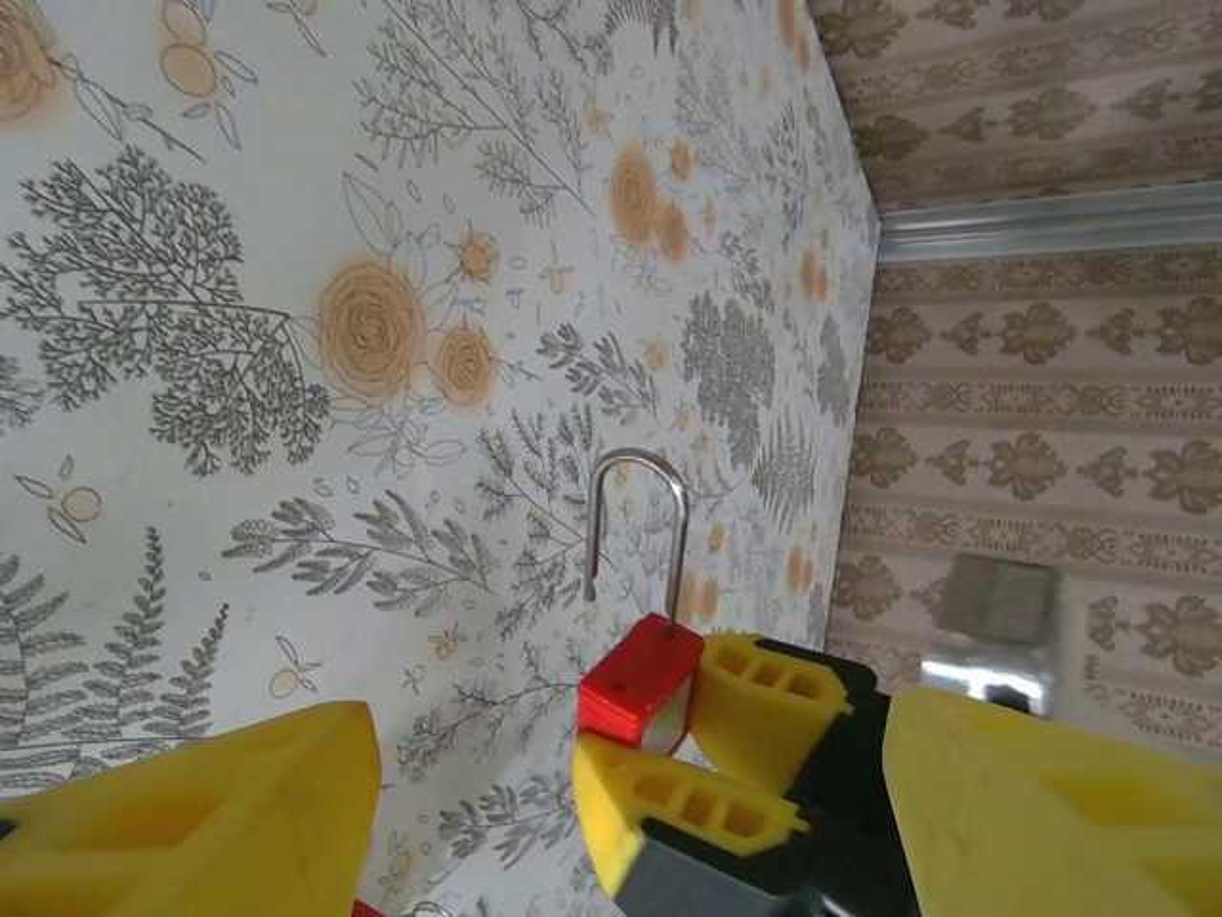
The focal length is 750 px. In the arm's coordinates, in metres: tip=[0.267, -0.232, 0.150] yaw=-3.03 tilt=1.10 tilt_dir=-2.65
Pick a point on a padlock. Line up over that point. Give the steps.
Padlock: at (634, 698)
Spot straight below the gripper: (80, 594)
Offset right in the picture ≈ 0.090 m
Offset up in the picture ≈ -0.041 m
Picture right, in the arm's axes = (cos(yaw), sin(yaw)) = (cos(-3.03), sin(-3.03)) = (-0.994, -0.111)
Picture up, in the arm's axes = (-sin(yaw), cos(yaw)) = (0.111, -0.994)
Move = offset right × picture right + offset up × picture up = 0.090 × (-0.994, -0.111) + (-0.041) × (0.111, -0.994) = (-0.094, 0.031) m
New position = tip + move = (0.267, -0.232) + (-0.094, 0.031) = (0.173, -0.201) m
Length of the move = √((-0.094)² + 0.031²) = 0.099 m
Lined up before the move (within 0.02 m)? 0.099 ≥ 0.02, so no
